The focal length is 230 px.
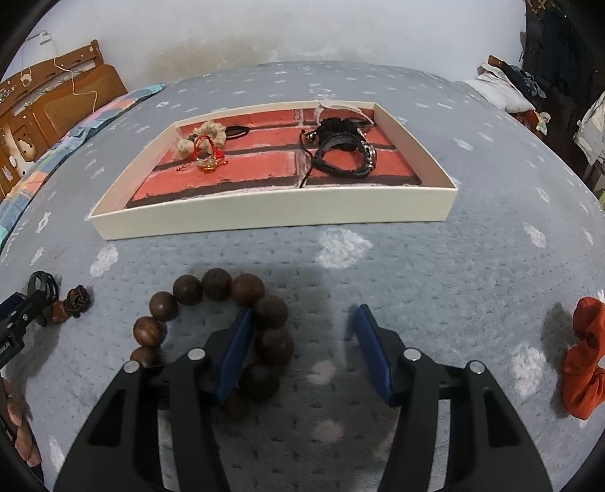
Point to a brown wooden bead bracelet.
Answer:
(216, 326)

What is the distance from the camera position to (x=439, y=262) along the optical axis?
0.14 metres

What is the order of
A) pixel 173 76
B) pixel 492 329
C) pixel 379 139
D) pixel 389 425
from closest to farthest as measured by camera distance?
pixel 389 425, pixel 492 329, pixel 379 139, pixel 173 76

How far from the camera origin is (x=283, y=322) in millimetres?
114

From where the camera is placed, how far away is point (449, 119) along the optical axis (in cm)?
36.8

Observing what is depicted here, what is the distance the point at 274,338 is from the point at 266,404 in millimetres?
34

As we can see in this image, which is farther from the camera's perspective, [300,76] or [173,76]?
[173,76]

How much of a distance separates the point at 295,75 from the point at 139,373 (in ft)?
2.87

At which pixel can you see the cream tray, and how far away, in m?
(272, 214), 0.161 m

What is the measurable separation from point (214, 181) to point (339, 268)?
0.522 ft

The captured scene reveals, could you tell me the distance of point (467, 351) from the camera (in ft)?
0.33

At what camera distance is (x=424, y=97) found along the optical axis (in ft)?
1.58

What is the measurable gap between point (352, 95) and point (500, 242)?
0.45 meters

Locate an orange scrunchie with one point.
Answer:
[582, 363]

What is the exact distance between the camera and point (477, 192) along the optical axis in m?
0.20

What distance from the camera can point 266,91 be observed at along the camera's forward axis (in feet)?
1.64

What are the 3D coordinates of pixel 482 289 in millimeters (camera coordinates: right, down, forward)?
(124, 28, 124)

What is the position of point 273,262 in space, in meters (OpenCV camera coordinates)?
(-0.019, 0.009, 0.151)

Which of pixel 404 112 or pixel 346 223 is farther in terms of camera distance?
pixel 404 112

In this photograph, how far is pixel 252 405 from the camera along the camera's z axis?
9.2 cm
